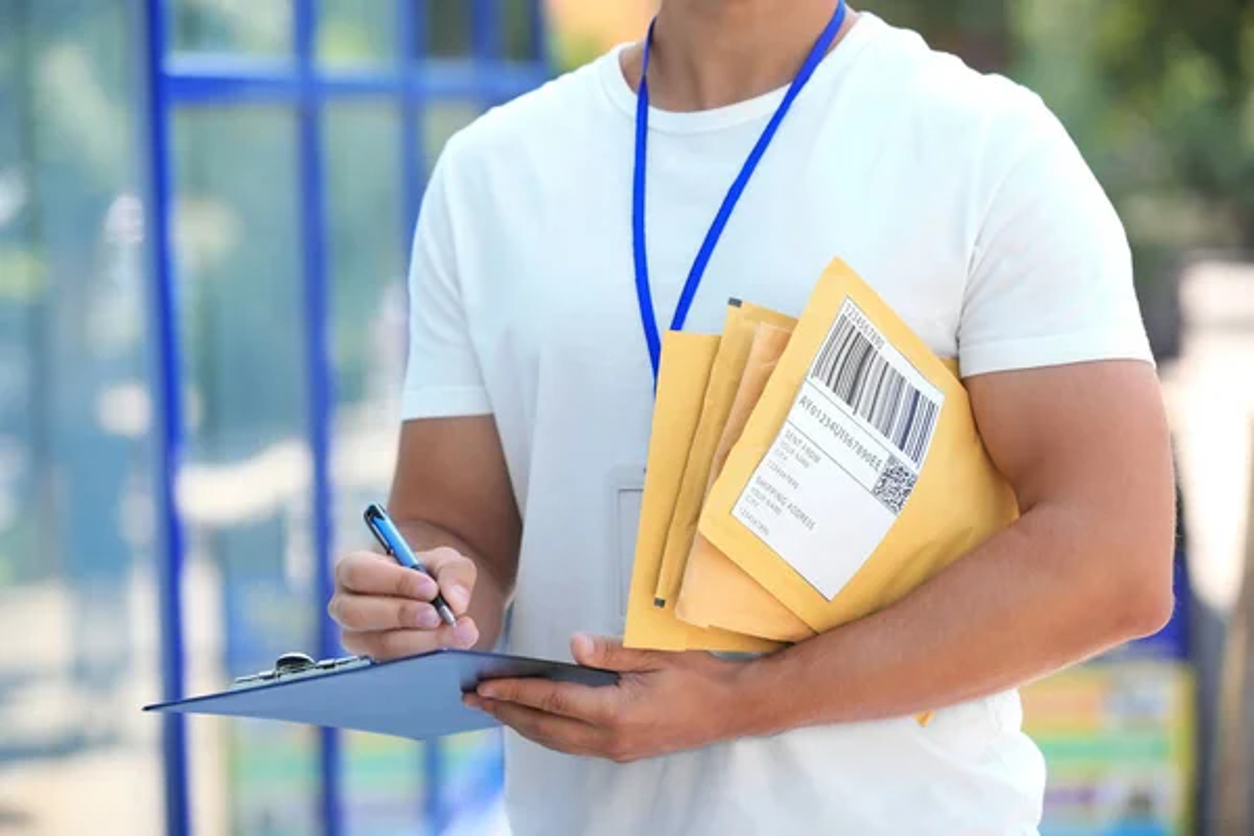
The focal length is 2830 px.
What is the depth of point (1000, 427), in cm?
180.2
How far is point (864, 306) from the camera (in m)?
1.787
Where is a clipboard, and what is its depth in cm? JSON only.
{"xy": [383, 692], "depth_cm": 174.3}
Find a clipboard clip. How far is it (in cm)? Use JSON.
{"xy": [299, 669], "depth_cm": 177.3}
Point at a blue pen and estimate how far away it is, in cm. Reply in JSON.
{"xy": [402, 554], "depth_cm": 183.6}
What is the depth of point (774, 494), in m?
1.778
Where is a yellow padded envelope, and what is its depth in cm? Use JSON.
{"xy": [855, 467], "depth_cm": 179.3}
